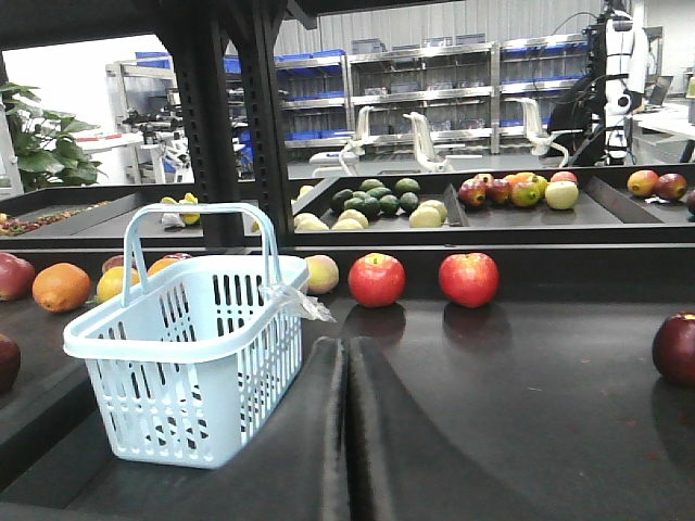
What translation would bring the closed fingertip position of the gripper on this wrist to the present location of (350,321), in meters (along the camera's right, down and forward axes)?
(0.010, 0.095, 0.758)

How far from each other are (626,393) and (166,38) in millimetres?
941

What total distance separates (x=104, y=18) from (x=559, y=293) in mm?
1261

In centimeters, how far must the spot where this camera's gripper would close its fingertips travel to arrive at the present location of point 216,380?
42.1

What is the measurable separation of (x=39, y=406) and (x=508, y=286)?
747mm

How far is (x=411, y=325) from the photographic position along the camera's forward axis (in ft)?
2.783

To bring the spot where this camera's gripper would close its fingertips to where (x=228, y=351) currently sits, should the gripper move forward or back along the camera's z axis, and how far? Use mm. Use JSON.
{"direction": "forward", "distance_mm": 374}

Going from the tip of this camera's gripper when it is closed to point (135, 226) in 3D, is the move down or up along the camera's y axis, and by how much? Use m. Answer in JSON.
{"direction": "up", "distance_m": 0.052}

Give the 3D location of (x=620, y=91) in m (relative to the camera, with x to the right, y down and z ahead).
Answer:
(1.145, -0.639, 2.237)

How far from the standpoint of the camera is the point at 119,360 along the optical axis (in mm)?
524

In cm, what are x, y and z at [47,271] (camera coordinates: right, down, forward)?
(-55.0, 4.9, 100.6)

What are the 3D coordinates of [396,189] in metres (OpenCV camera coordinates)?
(0.170, -0.182, 1.737)

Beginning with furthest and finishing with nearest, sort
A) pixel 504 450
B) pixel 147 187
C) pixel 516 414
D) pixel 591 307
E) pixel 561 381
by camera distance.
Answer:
pixel 147 187 > pixel 591 307 > pixel 561 381 > pixel 516 414 > pixel 504 450

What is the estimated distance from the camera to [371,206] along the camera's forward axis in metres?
1.511

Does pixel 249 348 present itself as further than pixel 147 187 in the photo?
No

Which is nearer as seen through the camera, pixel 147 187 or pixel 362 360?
pixel 362 360

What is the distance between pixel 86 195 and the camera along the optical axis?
2.097 meters

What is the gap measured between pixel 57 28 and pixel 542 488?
61.70 inches

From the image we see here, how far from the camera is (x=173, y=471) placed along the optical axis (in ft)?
1.826

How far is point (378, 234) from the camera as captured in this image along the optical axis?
112.9 centimetres

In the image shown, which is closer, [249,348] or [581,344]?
[249,348]

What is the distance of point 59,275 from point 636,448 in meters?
0.950

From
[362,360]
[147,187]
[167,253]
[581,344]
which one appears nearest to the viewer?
[362,360]

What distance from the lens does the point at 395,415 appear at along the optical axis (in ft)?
0.277

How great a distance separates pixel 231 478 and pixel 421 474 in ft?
0.078

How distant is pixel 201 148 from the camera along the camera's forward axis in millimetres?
1078

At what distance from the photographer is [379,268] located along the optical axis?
0.897m
